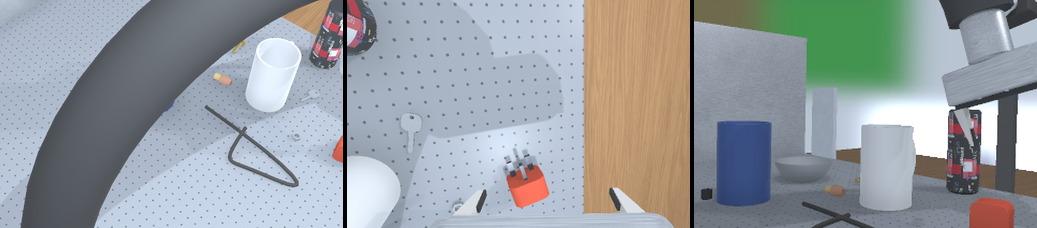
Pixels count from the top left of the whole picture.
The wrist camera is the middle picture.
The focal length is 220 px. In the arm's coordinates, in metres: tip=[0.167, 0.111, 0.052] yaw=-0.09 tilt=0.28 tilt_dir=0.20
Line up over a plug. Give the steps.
Plug: pixel (527, 184)
Spot straight below the gripper: (522, 149)
Error right in the image ~ -0.004 m
Error up in the image ~ -0.026 m
Image right, in the arm's axes = (cos(yaw), sin(yaw)) = (cos(-0.09), sin(-0.09)) = (0.996, -0.090)
Image up, in the arm's axes = (-sin(yaw), cos(yaw)) = (0.090, 0.996)
Move = error right * image right + error up * image up = -0.004 * (0.996, -0.090) + (-0.026) * (0.090, 0.996) = (-0.006, -0.026) m
Target = tip + move = (0.167, 0.111) + (-0.006, -0.026) = (0.161, 0.085) m
Length of the move = sqrt((-0.006)**2 + (-0.026)**2) = 0.027 m
Lined up before the move (within 0.02 m)? 0.027 >= 0.02, so no
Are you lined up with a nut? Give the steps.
Nut: pixel (457, 204)
Spot straight below the gripper: (522, 149)
Error right in the image ~ -0.081 m
Error up in the image ~ -0.057 m
Image right, in the arm's axes = (cos(yaw), sin(yaw)) = (cos(-0.09), sin(-0.09)) = (0.996, -0.090)
Image up, in the arm's axes = (-sin(yaw), cos(yaw)) = (0.090, 0.996)
Move = error right * image right + error up * image up = -0.081 * (0.996, -0.090) + (-0.057) * (0.090, 0.996) = (-0.086, -0.049) m
Target = tip + move = (0.167, 0.111) + (-0.086, -0.049) = (0.081, 0.062) m
Length of the move = sqrt((-0.086)**2 + (-0.049)**2) = 0.099 m
Lined up (within 0.02 m)? 0.099 >= 0.02, so no
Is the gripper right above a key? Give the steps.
Key: pixel (411, 127)
Spot straight below the gripper: (522, 149)
Error right in the image ~ -0.113 m
Error up in the image ~ 0.037 m
Image right, in the arm's axes = (cos(yaw), sin(yaw)) = (cos(-0.09), sin(-0.09)) = (0.996, -0.090)
Image up, in the arm's axes = (-sin(yaw), cos(yaw)) = (0.090, 0.996)
Move = error right * image right + error up * image up = -0.113 * (0.996, -0.090) + 0.037 * (0.090, 0.996) = (-0.109, 0.047) m
Target = tip + move = (0.167, 0.111) + (-0.109, 0.047) = (0.058, 0.158) m
Length of the move = sqrt((-0.109)**2 + 0.047**2) = 0.119 m
Lined up (within 0.02 m)? 0.119 >= 0.02, so no
